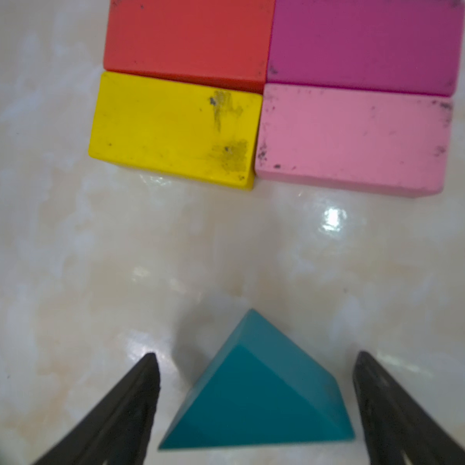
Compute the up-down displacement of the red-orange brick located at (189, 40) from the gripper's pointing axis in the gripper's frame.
10.1 cm up
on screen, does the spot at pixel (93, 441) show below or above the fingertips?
below
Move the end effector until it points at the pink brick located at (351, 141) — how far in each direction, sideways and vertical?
3.1 cm to the right, then 7.2 cm up
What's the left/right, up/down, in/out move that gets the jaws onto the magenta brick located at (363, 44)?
3.4 cm to the right, then 9.9 cm up, then 3.9 cm forward
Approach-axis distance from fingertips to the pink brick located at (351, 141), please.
2.5 cm
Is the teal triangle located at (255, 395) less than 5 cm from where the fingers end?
yes
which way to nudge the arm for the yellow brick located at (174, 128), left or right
left
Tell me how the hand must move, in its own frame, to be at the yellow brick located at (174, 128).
3.0 cm to the left, then 7.4 cm up, then 3.4 cm forward
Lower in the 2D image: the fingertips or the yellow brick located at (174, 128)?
the fingertips
